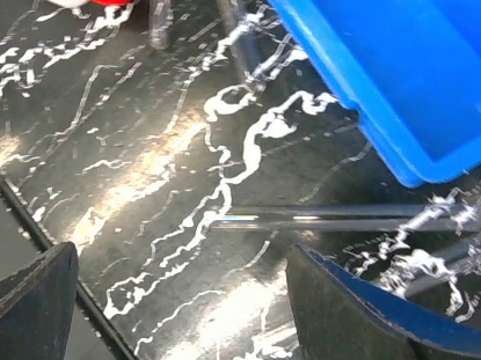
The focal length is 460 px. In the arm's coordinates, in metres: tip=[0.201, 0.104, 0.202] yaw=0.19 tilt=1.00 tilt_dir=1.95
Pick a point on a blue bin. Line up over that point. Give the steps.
Blue bin: pixel (420, 9)
Where the gripper would land: (260, 245)
Gap right in the image: about 0.115 m
Gap up in the image: about 0.158 m
Image right, in the arm's axes = (cos(yaw), sin(yaw)) = (cos(0.19), sin(0.19)) = (0.982, 0.189)
Image up, in the arm's axes = (-sin(yaw), cos(yaw)) = (-0.189, 0.982)
Move = gap right * image right + gap up * image up = 0.115 * (0.982, 0.189) + 0.158 * (-0.189, 0.982) = (0.083, 0.177) m
Target = tip + move = (0.201, 0.104) + (0.083, 0.177) = (0.284, 0.281) m
Length of the move = sqrt(0.083^2 + 0.177^2) = 0.195 m
Already lined up (within 0.02 m)? 0.195 >= 0.02, so no
